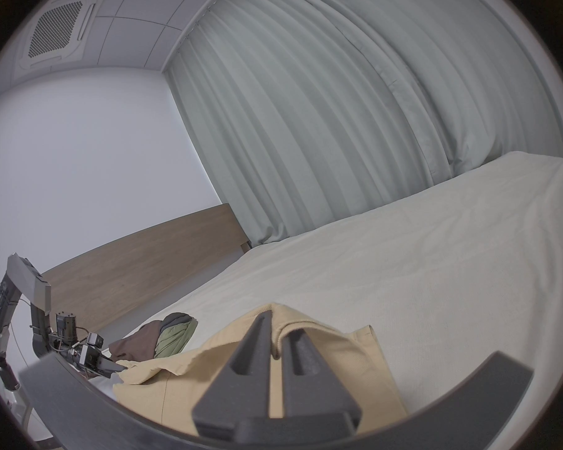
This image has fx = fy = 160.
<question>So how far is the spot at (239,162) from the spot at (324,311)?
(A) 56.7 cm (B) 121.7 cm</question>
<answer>(B)</answer>
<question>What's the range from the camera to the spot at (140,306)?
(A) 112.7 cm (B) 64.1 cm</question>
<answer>(B)</answer>
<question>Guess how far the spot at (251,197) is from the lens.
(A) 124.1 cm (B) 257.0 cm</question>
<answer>(A)</answer>
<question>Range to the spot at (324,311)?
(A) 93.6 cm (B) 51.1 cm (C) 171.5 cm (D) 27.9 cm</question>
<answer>(D)</answer>
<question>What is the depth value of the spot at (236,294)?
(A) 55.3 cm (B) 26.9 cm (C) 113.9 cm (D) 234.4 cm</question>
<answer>(A)</answer>
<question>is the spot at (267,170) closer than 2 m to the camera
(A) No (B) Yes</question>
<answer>(B)</answer>
